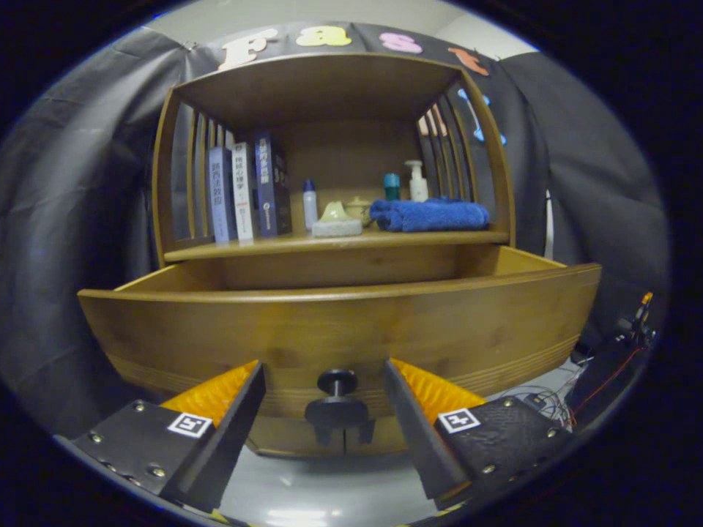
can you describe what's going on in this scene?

a gripper with two orange-padded fingers is in front of a wooden cabinet with its drawer pulled open. the shelf above the drawer has some books, a few bottles and a folded blue towel. dark fabric hangs around it, with colorful letters along the top.

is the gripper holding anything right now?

no, its jaws look open and empty

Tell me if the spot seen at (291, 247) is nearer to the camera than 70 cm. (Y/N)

Y

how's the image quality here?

it's a bit soft with strong fisheye distortion and dark corners, but the main things are easy to make out.

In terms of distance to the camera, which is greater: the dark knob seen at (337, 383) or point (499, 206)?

point (499, 206)

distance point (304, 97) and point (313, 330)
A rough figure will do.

57 cm

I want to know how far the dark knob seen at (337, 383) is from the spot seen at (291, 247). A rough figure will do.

21 cm

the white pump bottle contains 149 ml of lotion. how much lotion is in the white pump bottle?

the white pump bottle has 149 ml of lotion in it.

